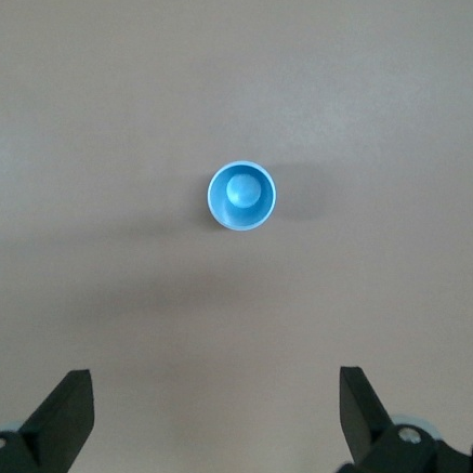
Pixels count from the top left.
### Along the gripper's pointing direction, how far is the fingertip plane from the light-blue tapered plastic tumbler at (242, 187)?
43.0 cm

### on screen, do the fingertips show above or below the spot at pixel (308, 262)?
below

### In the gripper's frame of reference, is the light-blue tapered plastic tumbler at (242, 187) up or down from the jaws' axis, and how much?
up by 5.9 cm

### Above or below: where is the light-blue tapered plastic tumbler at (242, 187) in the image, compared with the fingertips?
above

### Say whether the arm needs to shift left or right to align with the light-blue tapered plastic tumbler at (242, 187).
right

